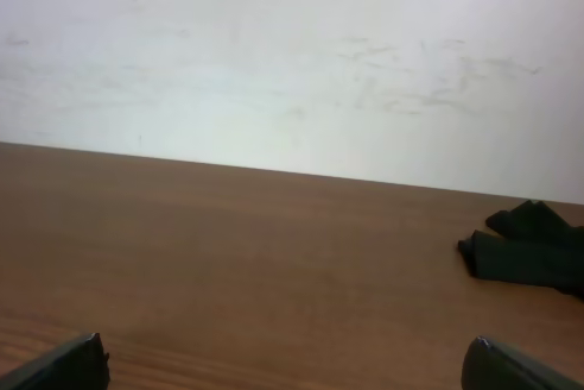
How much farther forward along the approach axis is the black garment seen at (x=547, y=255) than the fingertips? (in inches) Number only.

11.2

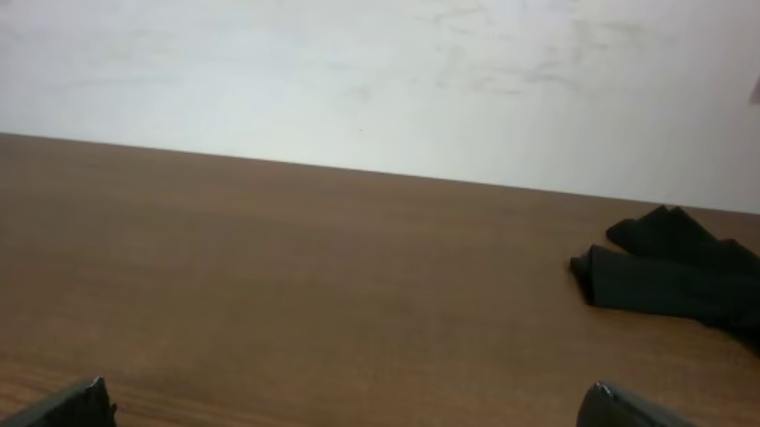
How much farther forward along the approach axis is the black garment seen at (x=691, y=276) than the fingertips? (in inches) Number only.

11.2

